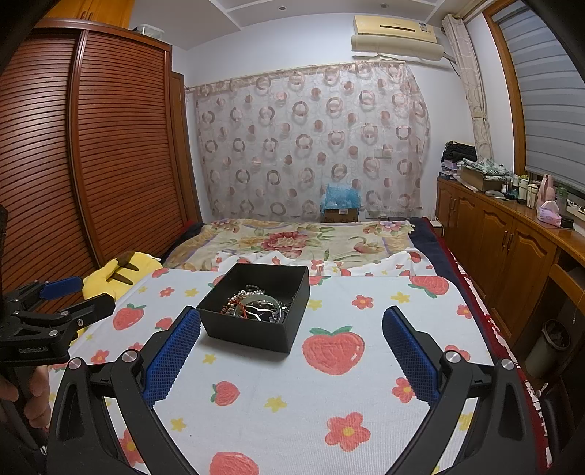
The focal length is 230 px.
Please report the distance between the lens and pixel [299, 117]. No need to be exact. Answer in a sentence. Answer: It's about 185 centimetres away.
How long would a straight line from pixel [152, 249] to pixel [328, 113] be? No need to be exact. Tell me briefly. Answer: 180 centimetres
How far is it from pixel [288, 177] over to pixel [313, 278]? No need to be exact. Tell me briefly. Answer: Just about 184 centimetres.
Is pixel [313, 278] in front of pixel [377, 401], as seen from the camera? (Y/N) Answer: N.
So how far away from us is pixel [152, 249] in this picture? No need to be exact. Answer in a sentence. Answer: I'd estimate 107 centimetres.
